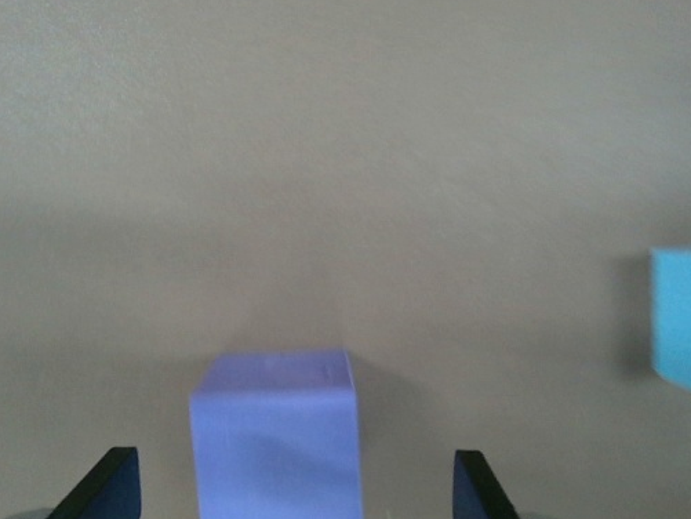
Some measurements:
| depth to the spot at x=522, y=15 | 238 millimetres. |
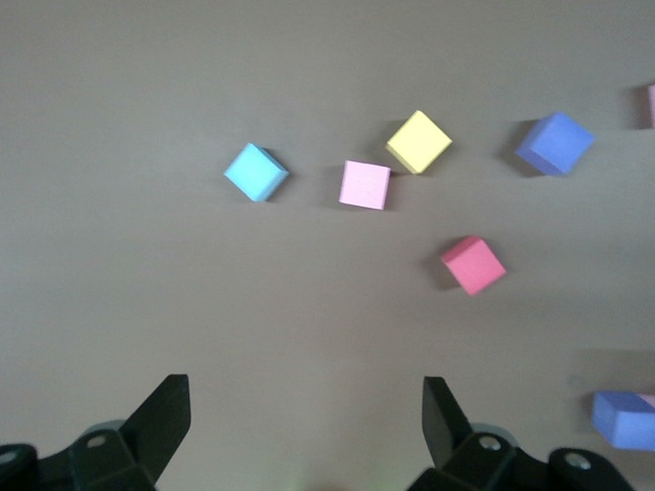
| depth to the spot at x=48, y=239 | 684 millimetres. |
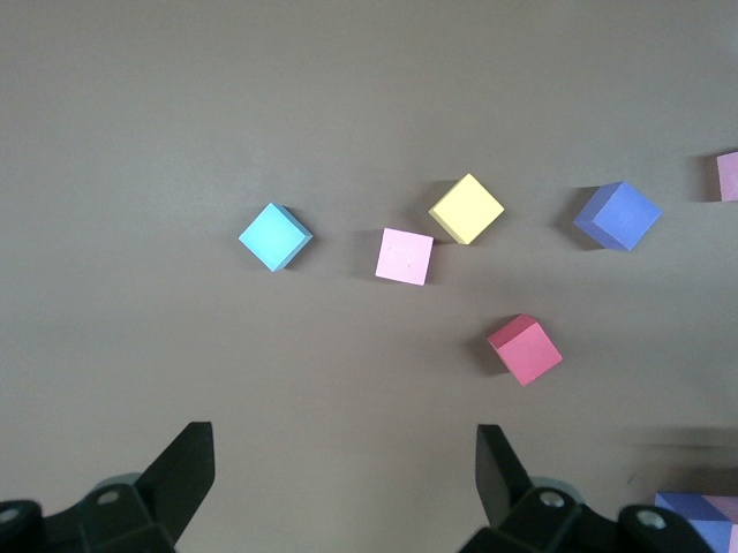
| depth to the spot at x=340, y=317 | 616 millimetres. |
